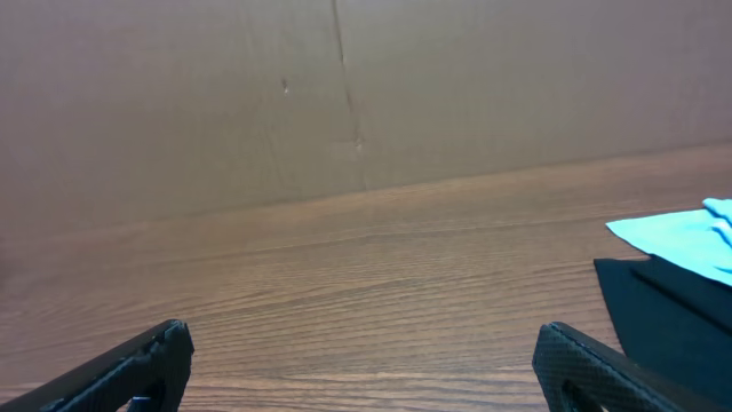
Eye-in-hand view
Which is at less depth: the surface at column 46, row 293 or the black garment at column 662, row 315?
The black garment at column 662, row 315.
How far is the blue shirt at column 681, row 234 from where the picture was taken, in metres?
0.377 m.
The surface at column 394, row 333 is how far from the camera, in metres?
0.340 m.
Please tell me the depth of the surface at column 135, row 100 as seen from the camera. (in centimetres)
63.3 cm.
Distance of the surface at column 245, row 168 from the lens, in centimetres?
66.4 cm.
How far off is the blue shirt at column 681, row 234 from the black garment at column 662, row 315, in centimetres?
13.3 cm.
